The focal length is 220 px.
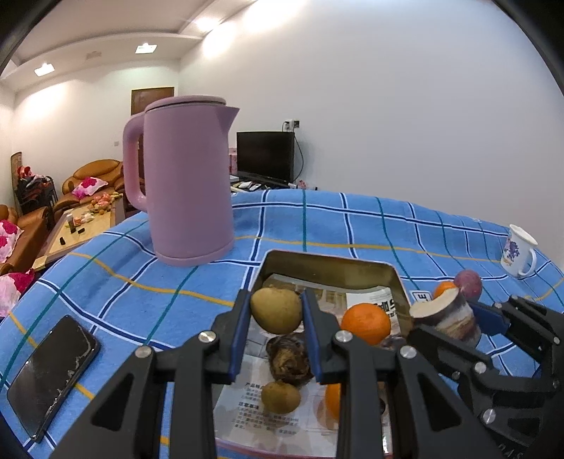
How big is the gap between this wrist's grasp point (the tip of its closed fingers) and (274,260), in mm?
120

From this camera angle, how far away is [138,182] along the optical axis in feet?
0.967

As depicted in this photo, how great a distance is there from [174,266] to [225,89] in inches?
108.57

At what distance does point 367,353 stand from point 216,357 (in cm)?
5.6

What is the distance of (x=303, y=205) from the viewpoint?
1.289 ft

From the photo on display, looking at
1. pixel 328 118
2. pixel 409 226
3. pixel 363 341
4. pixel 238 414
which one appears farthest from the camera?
pixel 328 118

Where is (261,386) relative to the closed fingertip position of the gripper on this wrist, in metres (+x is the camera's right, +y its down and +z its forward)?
(-0.012, 0.078, 0.011)

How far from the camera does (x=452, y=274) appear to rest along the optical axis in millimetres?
272

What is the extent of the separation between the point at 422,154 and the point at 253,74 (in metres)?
1.859

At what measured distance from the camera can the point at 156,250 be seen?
0.957 ft

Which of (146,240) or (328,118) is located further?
(328,118)

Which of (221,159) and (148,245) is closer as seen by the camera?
(221,159)

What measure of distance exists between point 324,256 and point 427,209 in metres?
0.335

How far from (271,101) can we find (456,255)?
2.039 metres

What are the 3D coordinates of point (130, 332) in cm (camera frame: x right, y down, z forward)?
(-14.7, 9.1, 16.7)

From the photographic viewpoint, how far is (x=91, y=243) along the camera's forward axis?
0.256 metres

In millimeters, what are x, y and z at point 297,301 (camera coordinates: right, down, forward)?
(11, 31, 109)

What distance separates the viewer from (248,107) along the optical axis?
2.009 meters

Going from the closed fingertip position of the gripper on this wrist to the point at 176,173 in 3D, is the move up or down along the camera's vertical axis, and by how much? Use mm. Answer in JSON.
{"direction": "up", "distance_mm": 119}

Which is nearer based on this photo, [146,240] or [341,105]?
[146,240]

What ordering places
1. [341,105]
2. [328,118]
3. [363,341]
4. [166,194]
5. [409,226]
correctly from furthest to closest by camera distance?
[328,118], [341,105], [409,226], [166,194], [363,341]

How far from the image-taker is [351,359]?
0.064 m

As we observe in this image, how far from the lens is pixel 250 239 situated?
1.174 feet

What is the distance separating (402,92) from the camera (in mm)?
988

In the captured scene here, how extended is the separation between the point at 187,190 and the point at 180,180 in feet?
0.052

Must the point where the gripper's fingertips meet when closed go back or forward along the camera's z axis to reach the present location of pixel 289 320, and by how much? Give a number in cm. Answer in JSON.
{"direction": "back", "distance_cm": 2.7}

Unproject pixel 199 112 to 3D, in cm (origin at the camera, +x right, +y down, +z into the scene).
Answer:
(-9.1, -15.4, 21.3)
